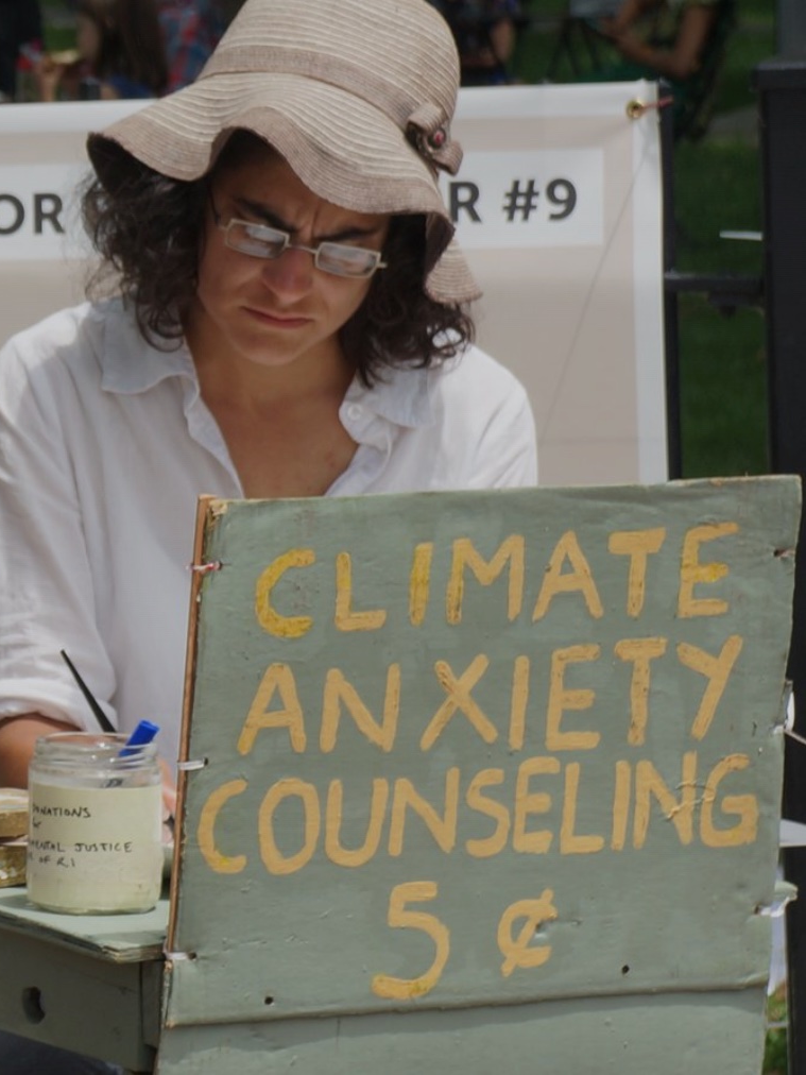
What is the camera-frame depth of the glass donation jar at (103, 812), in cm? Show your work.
Opposite edges: (95, 733), (95, 915)
Real span across the line of sight ≈ 13.6 cm
Apparent span = 915 - 733 = 182 px
Focal length ≈ 4420 px
Depth = focal length * real span / apparent span = 4420 * 13.6 / 182 = 330.3 cm
